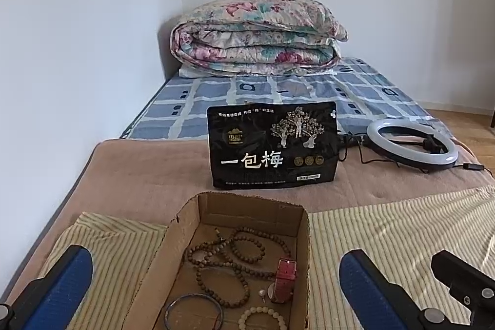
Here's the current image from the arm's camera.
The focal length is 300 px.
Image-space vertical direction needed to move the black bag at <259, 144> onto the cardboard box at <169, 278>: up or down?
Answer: down
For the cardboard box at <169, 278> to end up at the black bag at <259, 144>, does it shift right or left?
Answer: right
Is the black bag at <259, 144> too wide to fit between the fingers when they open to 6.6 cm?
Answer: yes
